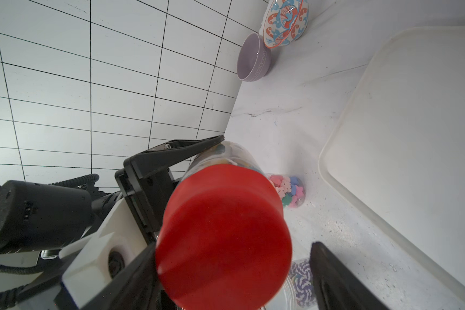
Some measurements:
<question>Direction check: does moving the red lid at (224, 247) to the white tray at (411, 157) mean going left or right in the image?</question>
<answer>Right.</answer>
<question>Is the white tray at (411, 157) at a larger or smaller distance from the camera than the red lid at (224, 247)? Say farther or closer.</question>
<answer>Farther.</answer>
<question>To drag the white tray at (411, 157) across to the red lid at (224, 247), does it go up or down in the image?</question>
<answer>Down.</answer>
